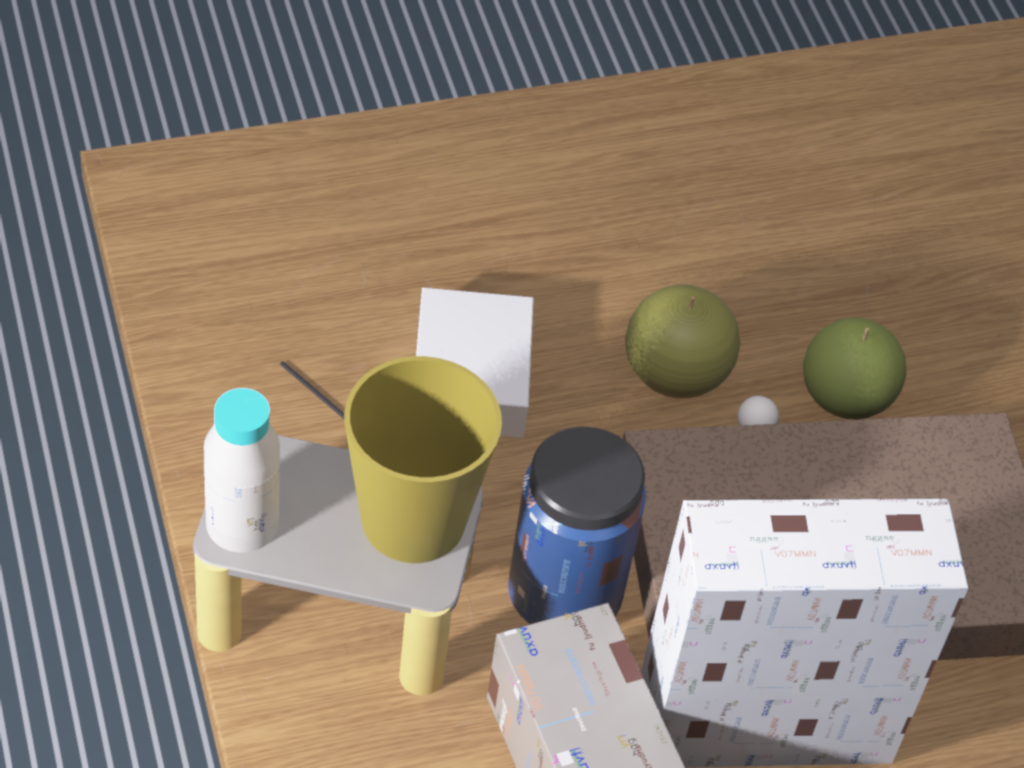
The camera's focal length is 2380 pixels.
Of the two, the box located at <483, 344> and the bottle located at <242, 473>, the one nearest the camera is the bottle.
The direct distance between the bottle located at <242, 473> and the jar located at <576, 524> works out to 0.20 meters.
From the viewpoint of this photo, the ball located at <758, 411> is 1.56 meters away.
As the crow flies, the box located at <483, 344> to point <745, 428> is 0.18 meters.
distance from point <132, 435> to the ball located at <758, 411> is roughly 1.06 meters
